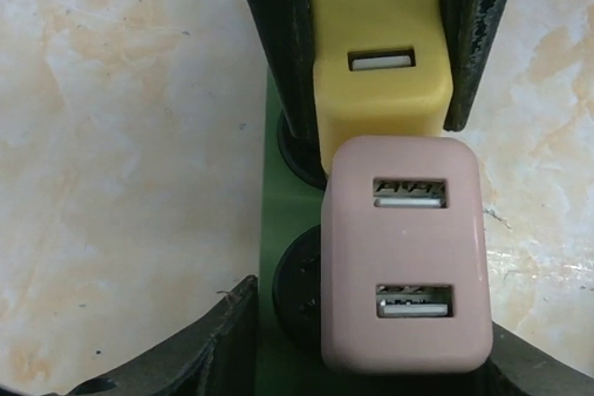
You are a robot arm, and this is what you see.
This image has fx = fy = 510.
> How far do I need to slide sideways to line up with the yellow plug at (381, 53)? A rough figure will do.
6 mm right
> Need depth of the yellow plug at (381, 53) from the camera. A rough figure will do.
94 mm
